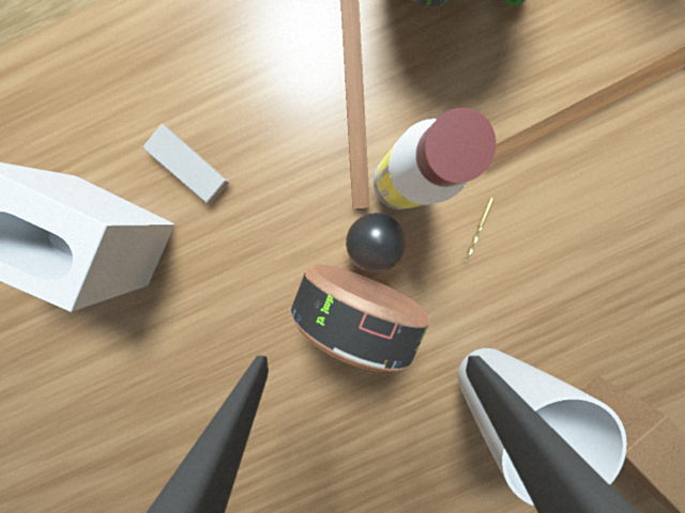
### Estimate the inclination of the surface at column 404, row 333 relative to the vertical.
65°.

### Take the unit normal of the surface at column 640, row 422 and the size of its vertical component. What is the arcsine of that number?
0°.

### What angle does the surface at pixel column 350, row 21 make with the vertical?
90°.

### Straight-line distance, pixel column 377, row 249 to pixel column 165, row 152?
6.5 in.

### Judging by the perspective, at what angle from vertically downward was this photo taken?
8°.

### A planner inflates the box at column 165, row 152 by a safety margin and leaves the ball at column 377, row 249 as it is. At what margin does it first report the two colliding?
3.8 in.

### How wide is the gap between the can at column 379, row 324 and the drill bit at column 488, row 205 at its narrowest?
2.4 in.

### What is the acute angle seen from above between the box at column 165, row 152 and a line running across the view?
42°.

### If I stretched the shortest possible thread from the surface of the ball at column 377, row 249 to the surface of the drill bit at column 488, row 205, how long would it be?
2.3 in.

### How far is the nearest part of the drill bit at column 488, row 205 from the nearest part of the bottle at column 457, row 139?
1.9 in.

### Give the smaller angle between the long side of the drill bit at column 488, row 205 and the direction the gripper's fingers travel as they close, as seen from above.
70°.

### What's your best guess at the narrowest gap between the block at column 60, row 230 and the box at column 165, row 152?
1.2 in.

